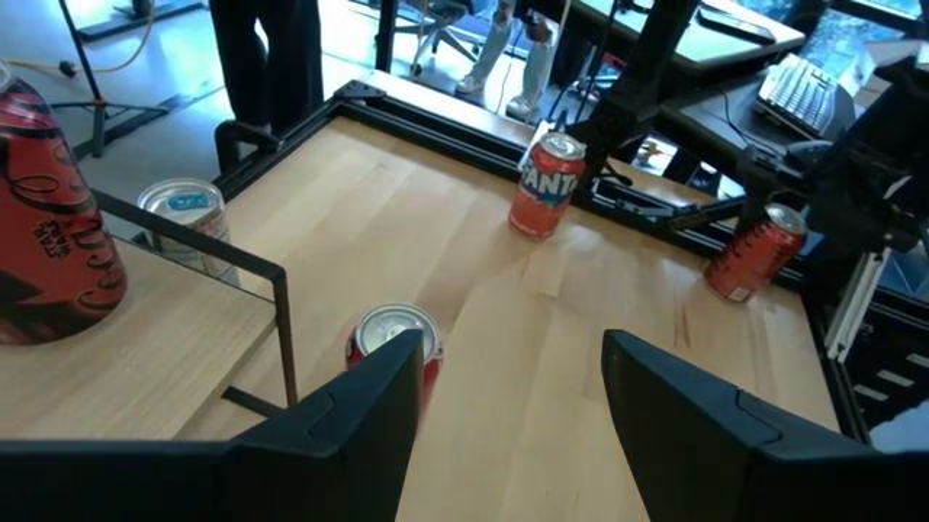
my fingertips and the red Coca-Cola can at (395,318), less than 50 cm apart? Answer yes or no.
Yes.
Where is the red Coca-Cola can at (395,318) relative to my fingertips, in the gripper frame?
Left: 6.0 cm / down: 8.5 cm / forward: 18.7 cm.
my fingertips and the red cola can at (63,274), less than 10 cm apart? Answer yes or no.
No.
